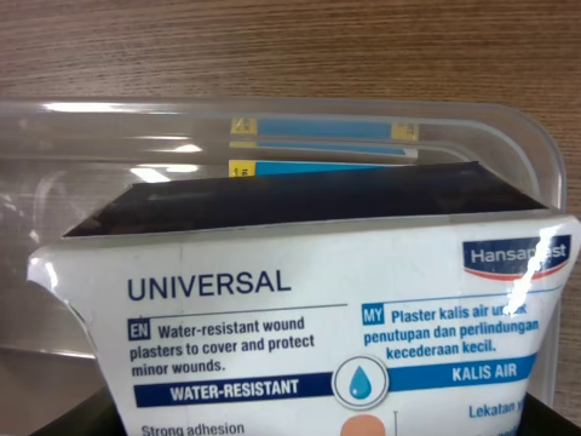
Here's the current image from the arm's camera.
<question>i need the depth for the spot at <116, 143>
Give it in centimeters.</question>
<answer>21.9 cm</answer>
<question>Judging from the image, how far is the spot at <201, 103> from the spot at <407, 78> (centimeters)?</question>
<answer>10.6 cm</answer>
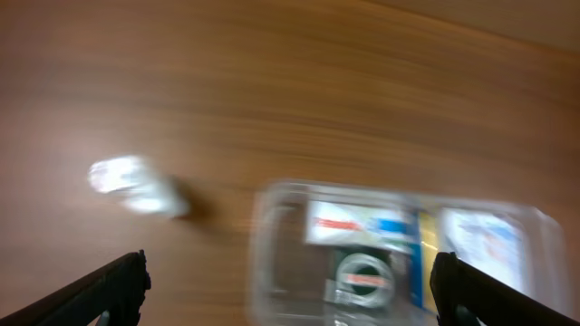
<question>i need the depth for the spot at <122, 244>
Give it in centimeters.</question>
<answer>32.7 cm</answer>
<question>Judging from the image, how far is the spot at <155, 259> from the spot at <238, 94> (centimeters)?</question>
<answer>22.7 cm</answer>
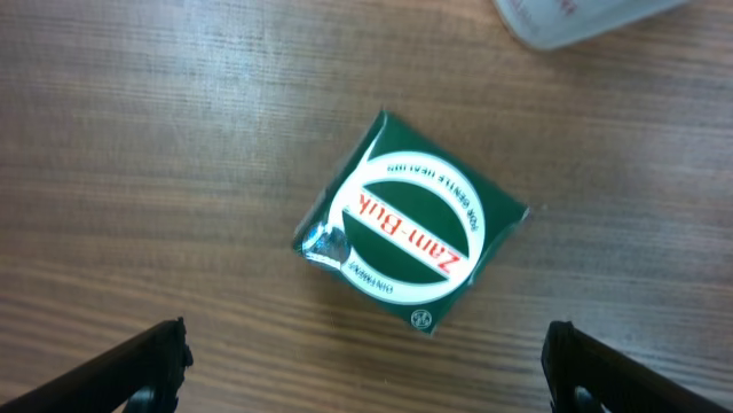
<question>i need the depth for the spot at <395, 239>
Give it in centimeters.</question>
<answer>13.3 cm</answer>
<question>Judging from the image, how far is the spot at <257, 55> from the spot at <395, 239> (centimeters)?</question>
<answer>9.0 cm</answer>
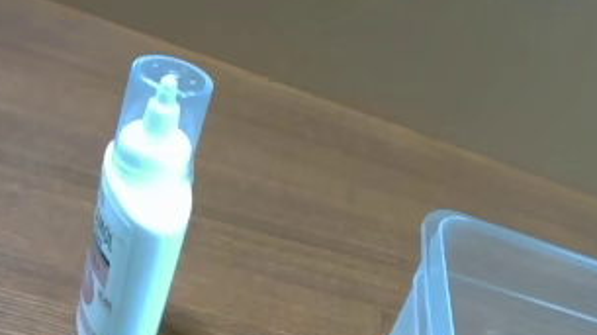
<question>i need the depth for the spot at <541, 183>
Give it in centimeters.</question>
<answer>63.1 cm</answer>
<question>Judging from the image, how far is the spot at <335, 296> from the spot at <241, 143> (centimeters)?</question>
<answer>16.5 cm</answer>
